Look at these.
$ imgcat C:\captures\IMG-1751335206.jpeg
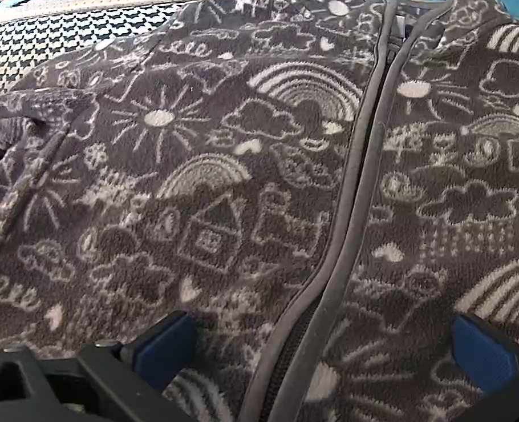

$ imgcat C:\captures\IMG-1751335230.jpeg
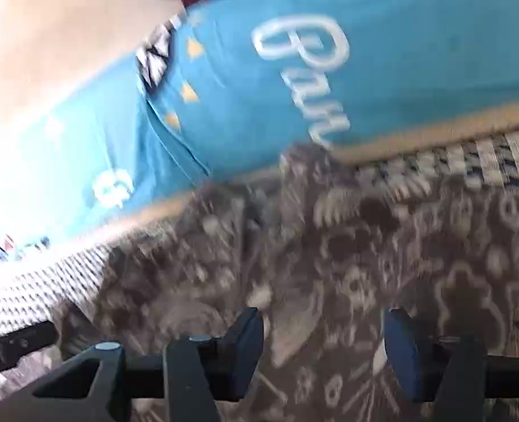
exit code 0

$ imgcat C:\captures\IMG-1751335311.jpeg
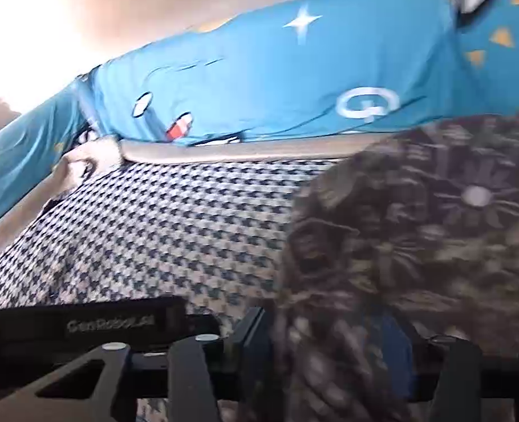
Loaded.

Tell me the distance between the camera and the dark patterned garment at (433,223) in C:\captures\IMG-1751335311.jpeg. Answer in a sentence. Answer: Seen from the camera, the dark patterned garment at (433,223) in C:\captures\IMG-1751335311.jpeg lies at a depth of 26.6 cm.
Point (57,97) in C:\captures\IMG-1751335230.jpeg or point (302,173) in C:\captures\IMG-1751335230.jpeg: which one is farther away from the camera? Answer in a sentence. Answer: Of point (57,97) in C:\captures\IMG-1751335230.jpeg and point (302,173) in C:\captures\IMG-1751335230.jpeg, the more distant from the viewpoint is point (57,97) in C:\captures\IMG-1751335230.jpeg.
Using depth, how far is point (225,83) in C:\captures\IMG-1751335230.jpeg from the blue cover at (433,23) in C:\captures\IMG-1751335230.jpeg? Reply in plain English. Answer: Straight-line distance, point (225,83) in C:\captures\IMG-1751335230.jpeg to the blue cover at (433,23) in C:\captures\IMG-1751335230.jpeg: 20.5 cm.
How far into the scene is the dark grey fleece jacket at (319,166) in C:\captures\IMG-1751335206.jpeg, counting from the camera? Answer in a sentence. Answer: The z-distance from the camera to the dark grey fleece jacket at (319,166) in C:\captures\IMG-1751335206.jpeg is 20.0 cm.
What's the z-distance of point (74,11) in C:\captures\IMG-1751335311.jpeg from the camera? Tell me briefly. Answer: The depth at point (74,11) in C:\captures\IMG-1751335311.jpeg is 103.7 cm.
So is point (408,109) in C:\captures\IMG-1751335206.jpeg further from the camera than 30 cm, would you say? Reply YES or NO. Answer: NO
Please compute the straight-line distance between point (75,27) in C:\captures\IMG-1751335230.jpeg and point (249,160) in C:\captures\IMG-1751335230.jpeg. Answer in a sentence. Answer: Point (249,160) in C:\captures\IMG-1751335230.jpeg lies at a distance from point (75,27) in C:\captures\IMG-1751335230.jpeg of about 139.5 cm.
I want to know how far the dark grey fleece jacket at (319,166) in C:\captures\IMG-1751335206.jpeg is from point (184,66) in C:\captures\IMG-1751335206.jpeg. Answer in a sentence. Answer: The dark grey fleece jacket at (319,166) in C:\captures\IMG-1751335206.jpeg and point (184,66) in C:\captures\IMG-1751335206.jpeg sit about 11.3 cm from each other.
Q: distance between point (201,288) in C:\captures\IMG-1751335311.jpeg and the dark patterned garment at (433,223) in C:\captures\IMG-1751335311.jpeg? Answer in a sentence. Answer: The distance of point (201,288) in C:\captures\IMG-1751335311.jpeg from the dark patterned garment at (433,223) in C:\captures\IMG-1751335311.jpeg is about 21.9 cm.
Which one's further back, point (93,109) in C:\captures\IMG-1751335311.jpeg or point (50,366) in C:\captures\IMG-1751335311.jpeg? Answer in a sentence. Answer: Ranking point (93,109) in C:\captures\IMG-1751335311.jpeg and point (50,366) in C:\captures\IMG-1751335311.jpeg by depth, the farther comes out as point (93,109) in C:\captures\IMG-1751335311.jpeg.
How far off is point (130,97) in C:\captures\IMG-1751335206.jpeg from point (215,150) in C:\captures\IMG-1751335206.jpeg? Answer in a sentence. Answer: The 3D distance between point (215,150) in C:\captures\IMG-1751335206.jpeg and point (130,97) in C:\captures\IMG-1751335206.jpeg comes to 7.3 cm.
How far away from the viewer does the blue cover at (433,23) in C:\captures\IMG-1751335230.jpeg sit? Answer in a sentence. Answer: The estimated depth of the blue cover at (433,23) in C:\captures\IMG-1751335230.jpeg from the camera is 31.5 cm.
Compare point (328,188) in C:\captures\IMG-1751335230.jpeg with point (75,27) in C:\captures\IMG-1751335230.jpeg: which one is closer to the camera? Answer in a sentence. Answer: Point (328,188) in C:\captures\IMG-1751335230.jpeg and point (75,27) in C:\captures\IMG-1751335230.jpeg differ in depth, and the closer of them is point (328,188) in C:\captures\IMG-1751335230.jpeg.
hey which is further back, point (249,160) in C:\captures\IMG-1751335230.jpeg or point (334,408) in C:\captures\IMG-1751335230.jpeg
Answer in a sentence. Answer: Ranking point (249,160) in C:\captures\IMG-1751335230.jpeg and point (334,408) in C:\captures\IMG-1751335230.jpeg by depth, the farther comes out as point (249,160) in C:\captures\IMG-1751335230.jpeg.
